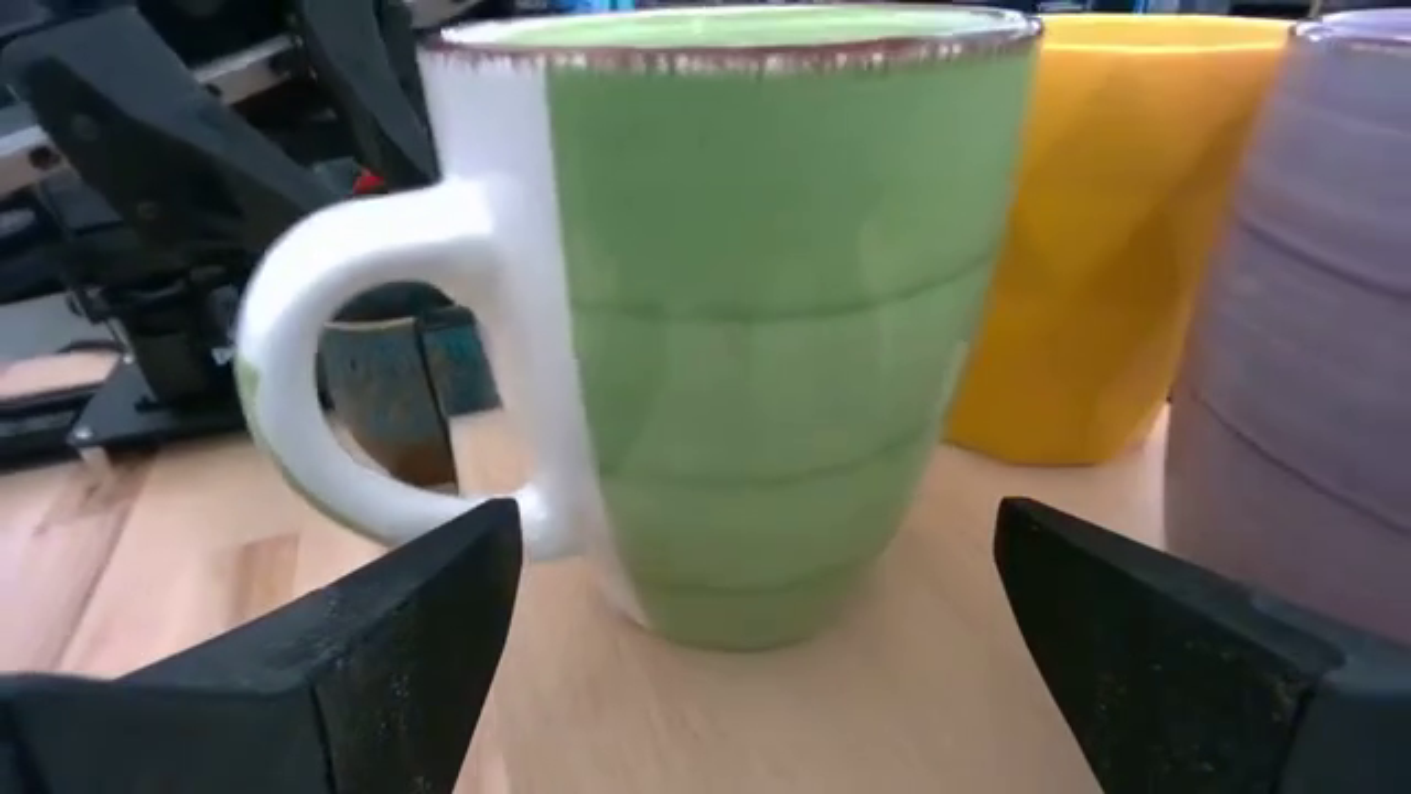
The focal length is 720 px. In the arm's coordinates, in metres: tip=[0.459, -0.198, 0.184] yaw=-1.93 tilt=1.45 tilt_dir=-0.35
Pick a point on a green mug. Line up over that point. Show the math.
Green mug: at (708, 221)
Where the gripper would land: (770, 523)
Error right in the picture ≈ -0.009 m
Error up in the picture ≈ -0.007 m (measured parallel to the ground, though from here the point appears above the landing spot)
Picture right, in the arm's axes = (cos(yaw), sin(yaw)) = (cos(-1.93), sin(-1.93)) = (-0.352, -0.936)
Picture up, in the arm's axes = (-sin(yaw), cos(yaw)) = (0.936, -0.352)
Move = error right × picture right + error up × picture up = -0.009 × (-0.352, -0.936) + (-0.007) × (0.936, -0.352) = (-0.003, 0.011) m
Goal = tip + move = (0.459, -0.198) + (-0.003, 0.011) = (0.456, -0.187) m
Distance to move = √((-0.003)² + 0.011²) = 0.011 m
Already lined up (within 0.02 m)? 0.011 < 0.02, so yes
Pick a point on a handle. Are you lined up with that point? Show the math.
Handle: at (413, 234)
Where the gripper would land: (770, 523)
Error right in the picture ≈ -0.048 m
Error up in the picture ≈ 0.005 m
Picture right, in the arm's axes = (cos(yaw), sin(yaw)) = (cos(-1.93), sin(-1.93)) = (-0.352, -0.936)
Picture up, in the arm's axes = (-sin(yaw), cos(yaw)) = (0.936, -0.352)
Move = error right × picture right + error up × picture up = -0.048 × (-0.352, -0.936) + 0.005 × (0.936, -0.352) = (0.022, 0.043) m
Goal = tip + move = (0.459, -0.198) + (0.022, 0.043) = (0.481, -0.155) m
Distance to move = √(0.022² + 0.043²) = 0.048 m
Lined up (within 0.02 m)? 0.048 ≥ 0.02, so no
